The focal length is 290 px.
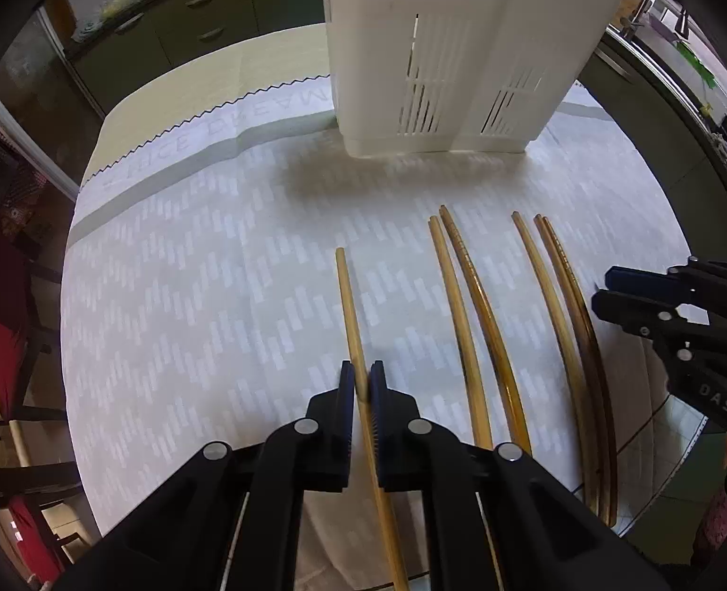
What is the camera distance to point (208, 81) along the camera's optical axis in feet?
0.651

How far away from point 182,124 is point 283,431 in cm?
24.8

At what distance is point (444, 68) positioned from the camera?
10.0 centimetres

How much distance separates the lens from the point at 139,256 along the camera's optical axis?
0.144 metres

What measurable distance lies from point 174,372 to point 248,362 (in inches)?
1.79

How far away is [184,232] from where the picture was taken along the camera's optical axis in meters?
0.149

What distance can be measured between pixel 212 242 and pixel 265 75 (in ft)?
0.573

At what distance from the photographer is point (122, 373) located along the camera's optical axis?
12.3 cm

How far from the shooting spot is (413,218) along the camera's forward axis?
15.2 centimetres

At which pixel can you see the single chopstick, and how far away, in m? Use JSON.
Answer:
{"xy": [347, 301], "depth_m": 0.138}

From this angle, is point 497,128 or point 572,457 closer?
point 572,457

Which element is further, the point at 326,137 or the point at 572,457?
the point at 326,137

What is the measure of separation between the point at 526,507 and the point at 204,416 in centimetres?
14.0

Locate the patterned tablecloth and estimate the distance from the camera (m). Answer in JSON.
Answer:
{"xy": [198, 297], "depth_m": 0.138}

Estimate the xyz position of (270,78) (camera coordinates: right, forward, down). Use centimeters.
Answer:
(-8.1, 19.3, -19.1)

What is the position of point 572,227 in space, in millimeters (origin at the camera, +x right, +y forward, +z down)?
(141, 156, -47)

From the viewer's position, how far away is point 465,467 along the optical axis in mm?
61

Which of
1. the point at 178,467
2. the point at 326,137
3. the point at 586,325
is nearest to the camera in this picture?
the point at 178,467

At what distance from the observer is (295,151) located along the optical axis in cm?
16.5

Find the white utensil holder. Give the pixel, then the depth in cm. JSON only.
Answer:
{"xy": [438, 70], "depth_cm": 10.1}
